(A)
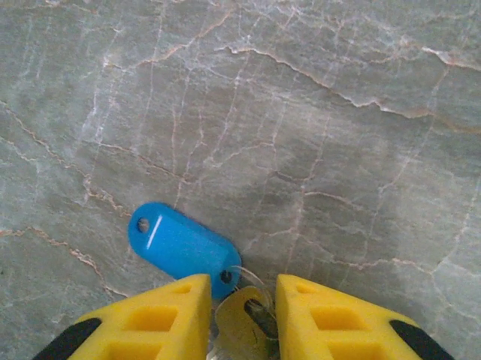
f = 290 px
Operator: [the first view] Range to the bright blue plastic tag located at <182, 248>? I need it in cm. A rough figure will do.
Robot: 10 cm.
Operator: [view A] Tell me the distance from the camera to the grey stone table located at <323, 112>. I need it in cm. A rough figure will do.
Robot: 10 cm.
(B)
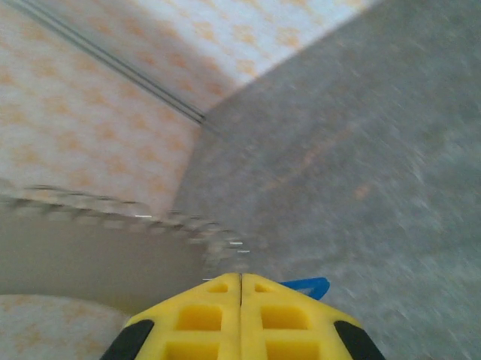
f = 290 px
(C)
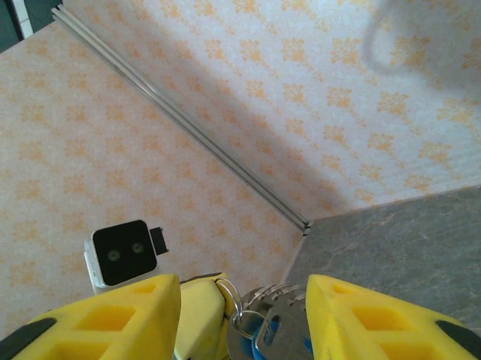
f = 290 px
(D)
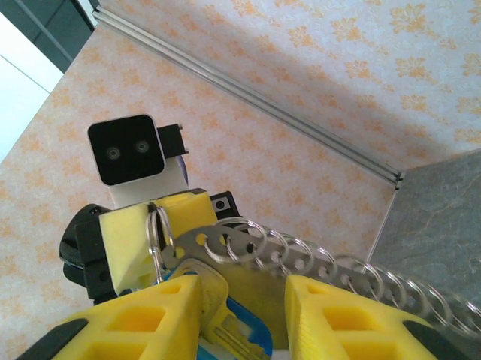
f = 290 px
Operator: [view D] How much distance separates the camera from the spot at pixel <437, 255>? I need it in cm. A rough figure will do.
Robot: 52 cm.
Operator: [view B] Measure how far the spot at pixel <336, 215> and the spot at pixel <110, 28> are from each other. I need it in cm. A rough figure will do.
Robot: 71 cm.
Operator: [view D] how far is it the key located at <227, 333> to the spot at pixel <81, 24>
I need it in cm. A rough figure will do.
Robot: 317 cm.
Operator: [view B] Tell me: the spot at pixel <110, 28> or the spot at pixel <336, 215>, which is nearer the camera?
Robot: The spot at pixel <336, 215>.
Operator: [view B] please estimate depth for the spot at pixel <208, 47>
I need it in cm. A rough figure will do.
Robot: 68 cm.
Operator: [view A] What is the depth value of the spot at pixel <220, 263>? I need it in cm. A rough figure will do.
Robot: 10 cm.
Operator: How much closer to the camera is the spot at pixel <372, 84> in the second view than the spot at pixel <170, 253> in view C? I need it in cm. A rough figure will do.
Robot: 39 cm.
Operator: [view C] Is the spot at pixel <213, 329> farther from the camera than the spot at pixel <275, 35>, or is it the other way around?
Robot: The spot at pixel <275, 35>.
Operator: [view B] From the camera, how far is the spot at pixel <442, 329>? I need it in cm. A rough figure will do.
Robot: 22 cm.
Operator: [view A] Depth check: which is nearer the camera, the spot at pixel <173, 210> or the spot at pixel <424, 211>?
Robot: The spot at pixel <424, 211>.
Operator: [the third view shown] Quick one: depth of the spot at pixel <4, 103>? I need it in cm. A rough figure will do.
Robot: 70 cm.
